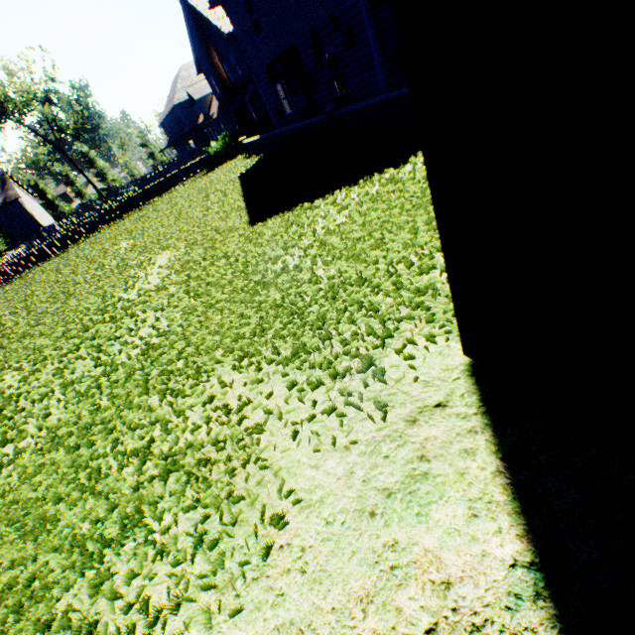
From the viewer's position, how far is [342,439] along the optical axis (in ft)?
7.73

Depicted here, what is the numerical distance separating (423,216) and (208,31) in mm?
33066

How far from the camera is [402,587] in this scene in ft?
5.23

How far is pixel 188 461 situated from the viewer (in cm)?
273

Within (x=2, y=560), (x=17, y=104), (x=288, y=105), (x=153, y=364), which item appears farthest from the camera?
(x=17, y=104)

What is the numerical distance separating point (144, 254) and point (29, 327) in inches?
143

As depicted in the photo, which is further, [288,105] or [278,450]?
[288,105]

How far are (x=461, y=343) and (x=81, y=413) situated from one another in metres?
4.65

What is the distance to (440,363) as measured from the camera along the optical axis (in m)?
2.59

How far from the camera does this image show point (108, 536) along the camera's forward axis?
8.03 feet

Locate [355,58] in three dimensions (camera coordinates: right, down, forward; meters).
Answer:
(1.46, -9.90, 12.11)

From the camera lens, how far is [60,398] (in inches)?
183

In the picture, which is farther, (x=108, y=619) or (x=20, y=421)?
(x=20, y=421)

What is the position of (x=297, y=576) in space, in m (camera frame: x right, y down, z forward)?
(-0.12, 1.48, 1.81)

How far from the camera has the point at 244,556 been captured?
2010 mm

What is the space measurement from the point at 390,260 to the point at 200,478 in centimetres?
303

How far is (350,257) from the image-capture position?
14.5ft

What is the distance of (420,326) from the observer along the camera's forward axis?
9.63ft

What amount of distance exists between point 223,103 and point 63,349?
3371cm

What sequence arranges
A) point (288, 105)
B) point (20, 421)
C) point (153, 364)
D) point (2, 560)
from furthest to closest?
1. point (288, 105)
2. point (20, 421)
3. point (153, 364)
4. point (2, 560)

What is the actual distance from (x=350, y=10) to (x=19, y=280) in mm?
22163

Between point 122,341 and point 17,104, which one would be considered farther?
point 17,104

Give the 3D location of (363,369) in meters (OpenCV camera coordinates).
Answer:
(0.40, 0.45, 2.73)
